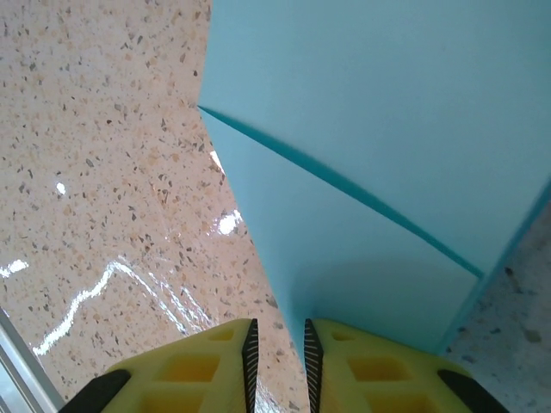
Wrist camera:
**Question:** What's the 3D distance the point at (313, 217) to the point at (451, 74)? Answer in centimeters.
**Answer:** about 4.3 centimeters

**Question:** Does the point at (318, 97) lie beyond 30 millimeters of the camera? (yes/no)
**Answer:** yes

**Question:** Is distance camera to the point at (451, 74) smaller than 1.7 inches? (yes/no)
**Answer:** no

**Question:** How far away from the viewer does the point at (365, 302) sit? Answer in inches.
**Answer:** about 3.2 inches

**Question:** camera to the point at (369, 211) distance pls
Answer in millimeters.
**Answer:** about 77 millimeters

